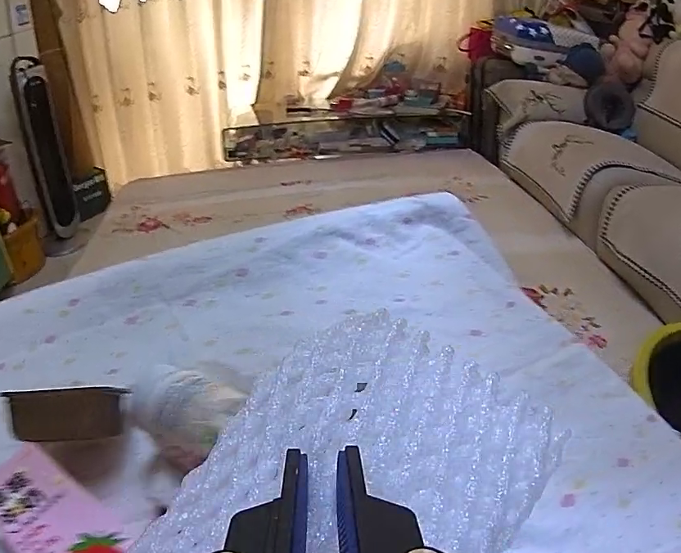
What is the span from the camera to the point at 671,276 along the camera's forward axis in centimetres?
111.2

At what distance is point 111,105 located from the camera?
247.8 centimetres

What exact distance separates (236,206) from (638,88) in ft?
6.251

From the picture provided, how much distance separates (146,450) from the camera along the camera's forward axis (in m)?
0.267

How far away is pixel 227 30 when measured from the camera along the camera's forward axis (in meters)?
2.431

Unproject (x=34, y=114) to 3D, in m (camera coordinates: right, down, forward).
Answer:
(-1.351, -0.781, 1.897)

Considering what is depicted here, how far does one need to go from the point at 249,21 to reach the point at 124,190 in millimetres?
1109

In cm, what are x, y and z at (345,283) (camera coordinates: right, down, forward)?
(0.4, 0.6, 41.3)

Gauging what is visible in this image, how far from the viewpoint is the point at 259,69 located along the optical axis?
2.572 metres

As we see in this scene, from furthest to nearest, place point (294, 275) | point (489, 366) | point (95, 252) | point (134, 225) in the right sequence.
point (134, 225) → point (95, 252) → point (294, 275) → point (489, 366)

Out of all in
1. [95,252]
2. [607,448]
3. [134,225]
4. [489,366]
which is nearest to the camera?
[607,448]

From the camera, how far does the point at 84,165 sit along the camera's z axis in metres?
2.440

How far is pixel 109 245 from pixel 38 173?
728mm

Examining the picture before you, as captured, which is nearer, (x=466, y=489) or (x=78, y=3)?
(x=466, y=489)

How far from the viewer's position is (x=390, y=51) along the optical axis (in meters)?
2.628

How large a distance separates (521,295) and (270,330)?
0.668 feet

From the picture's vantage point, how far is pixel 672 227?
1152mm

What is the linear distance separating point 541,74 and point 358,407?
2370 millimetres

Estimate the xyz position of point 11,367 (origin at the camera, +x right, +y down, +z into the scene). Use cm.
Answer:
(-25.7, 6.4, 32.9)

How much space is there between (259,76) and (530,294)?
1945 millimetres

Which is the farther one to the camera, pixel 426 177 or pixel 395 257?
pixel 426 177

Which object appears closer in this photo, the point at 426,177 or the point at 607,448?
the point at 607,448

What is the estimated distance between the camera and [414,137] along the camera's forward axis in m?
2.487
